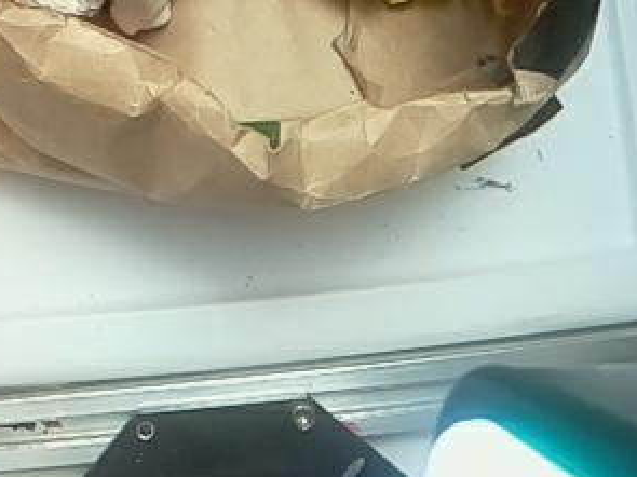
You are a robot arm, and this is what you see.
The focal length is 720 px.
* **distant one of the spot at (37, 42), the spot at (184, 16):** The spot at (184, 16)
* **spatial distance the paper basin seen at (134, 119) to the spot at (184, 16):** 4.8 in
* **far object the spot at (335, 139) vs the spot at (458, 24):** The spot at (458, 24)
